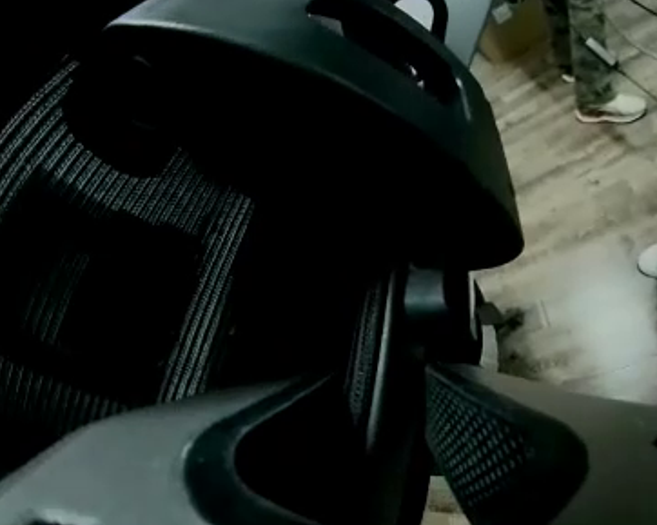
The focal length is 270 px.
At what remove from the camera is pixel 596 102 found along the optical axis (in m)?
0.664

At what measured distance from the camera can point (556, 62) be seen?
0.780 metres

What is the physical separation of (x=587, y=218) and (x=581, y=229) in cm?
4.8

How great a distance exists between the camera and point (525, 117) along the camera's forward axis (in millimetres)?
1021

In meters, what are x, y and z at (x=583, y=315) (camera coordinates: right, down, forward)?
(0.804, 0.195, 0.651)

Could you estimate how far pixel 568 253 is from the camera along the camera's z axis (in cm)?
73.3

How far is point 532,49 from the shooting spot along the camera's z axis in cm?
107.1

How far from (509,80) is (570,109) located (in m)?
0.508

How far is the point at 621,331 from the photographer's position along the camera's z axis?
54.0cm

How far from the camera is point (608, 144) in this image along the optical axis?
66.4cm

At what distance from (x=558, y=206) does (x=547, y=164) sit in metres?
0.220

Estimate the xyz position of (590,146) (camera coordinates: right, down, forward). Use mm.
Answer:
(1035, -453, 728)

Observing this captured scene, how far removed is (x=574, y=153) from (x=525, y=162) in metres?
0.220

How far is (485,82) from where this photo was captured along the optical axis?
4.299ft

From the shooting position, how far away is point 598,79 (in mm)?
578

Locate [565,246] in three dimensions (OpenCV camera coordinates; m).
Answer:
(0.828, -0.040, 0.748)
